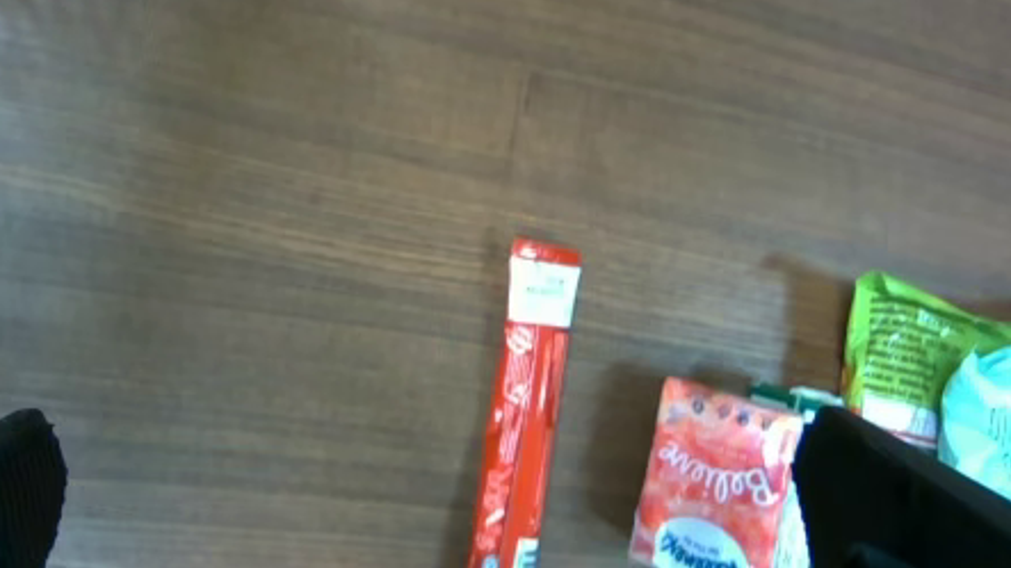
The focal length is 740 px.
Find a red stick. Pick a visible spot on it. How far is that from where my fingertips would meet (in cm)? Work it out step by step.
Where the fingertips would meet: at (426, 449), depth ≈ 9.5 cm
Red stick: at (526, 425), depth ≈ 29.3 cm
Ahead = object depth − fingertip depth = 29.3 − 9.5 = 19.8 cm
Right of the fingertips ≈ 3.7 cm
Down from the fingertips ≈ 6.0 cm
Total distance = √(ahead² + right² + down²) = √(19.8² + 3.7² + 6.0²) = 21.0 cm
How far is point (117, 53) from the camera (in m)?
0.28
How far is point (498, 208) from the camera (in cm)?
31.0
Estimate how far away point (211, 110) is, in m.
0.29
